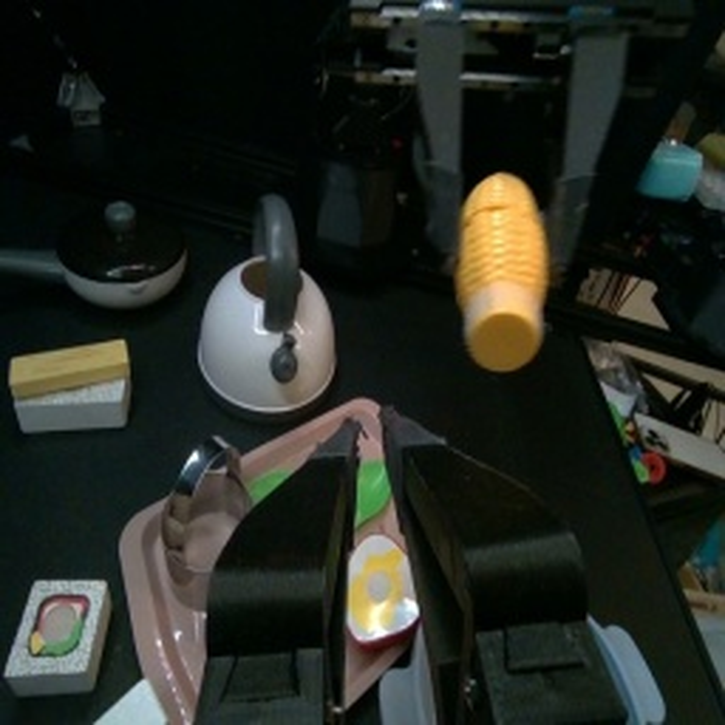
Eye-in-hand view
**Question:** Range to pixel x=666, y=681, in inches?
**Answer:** 11.8in.

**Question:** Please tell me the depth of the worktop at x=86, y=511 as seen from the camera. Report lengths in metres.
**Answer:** 0.297m.

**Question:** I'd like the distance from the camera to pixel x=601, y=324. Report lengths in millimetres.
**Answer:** 544mm.

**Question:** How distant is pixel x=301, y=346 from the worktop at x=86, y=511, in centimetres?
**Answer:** 17.4cm.

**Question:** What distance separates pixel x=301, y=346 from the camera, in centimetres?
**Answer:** 35.7cm.

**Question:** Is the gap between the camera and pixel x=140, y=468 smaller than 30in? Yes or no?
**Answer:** Yes.

